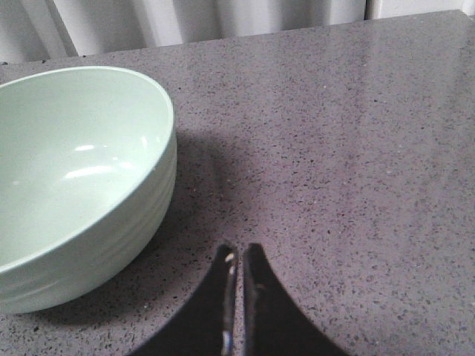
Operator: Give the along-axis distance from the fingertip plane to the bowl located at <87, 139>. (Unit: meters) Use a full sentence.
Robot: The along-axis distance from the fingertips to the bowl located at <87, 139> works out to 0.215 meters.
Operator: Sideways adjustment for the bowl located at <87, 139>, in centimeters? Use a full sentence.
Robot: With respect to the gripper tips, the lateral displacement of the bowl located at <87, 139> is 13.2 centimeters left.
